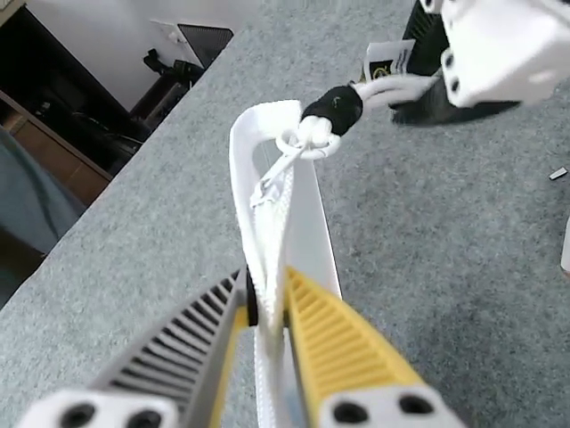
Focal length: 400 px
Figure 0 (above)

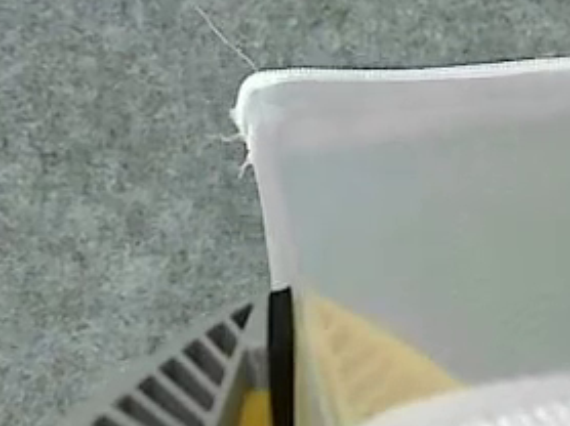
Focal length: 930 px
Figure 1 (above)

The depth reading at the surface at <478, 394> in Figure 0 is eleven inches.
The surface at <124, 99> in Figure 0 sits seventy-two inches from the camera.
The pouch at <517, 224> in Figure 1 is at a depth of eight inches.
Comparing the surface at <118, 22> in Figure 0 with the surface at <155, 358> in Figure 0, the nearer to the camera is the surface at <155, 358> in Figure 0.
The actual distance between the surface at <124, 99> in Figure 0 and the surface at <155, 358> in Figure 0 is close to seventy-six inches.
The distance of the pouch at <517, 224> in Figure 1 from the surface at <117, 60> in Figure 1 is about five inches.
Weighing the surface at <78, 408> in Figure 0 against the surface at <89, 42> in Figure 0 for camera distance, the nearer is the surface at <78, 408> in Figure 0.
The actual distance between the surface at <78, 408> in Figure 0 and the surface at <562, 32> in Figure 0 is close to seven inches.
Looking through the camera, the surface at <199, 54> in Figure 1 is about eleven inches away.
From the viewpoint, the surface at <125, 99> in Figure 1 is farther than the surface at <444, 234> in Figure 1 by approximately three inches.
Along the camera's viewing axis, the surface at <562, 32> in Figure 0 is five inches out.
